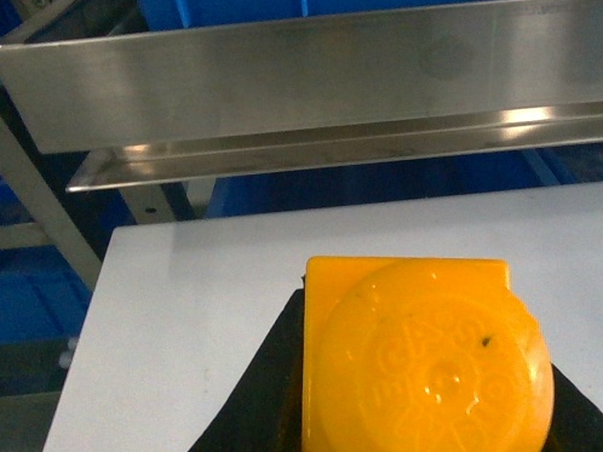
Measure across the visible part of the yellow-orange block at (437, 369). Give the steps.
Actual size ≈ 3.3 cm
Edges: (305, 369), (551, 369)
Size in the image = 551 - 305 = 246 px
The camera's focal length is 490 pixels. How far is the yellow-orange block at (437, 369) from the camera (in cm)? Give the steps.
Distance from the camera = focal length · actual size / size in the image = 490 · 3.3 / 246 = 6.6 cm
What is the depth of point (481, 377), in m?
0.062
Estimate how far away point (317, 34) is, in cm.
26.7
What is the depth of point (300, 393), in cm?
6.8
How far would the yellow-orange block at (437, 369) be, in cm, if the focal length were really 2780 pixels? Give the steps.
Distance from the camera = focal length · actual size / size in the image = 2780 · 3.3 / 246 = 37.3 cm
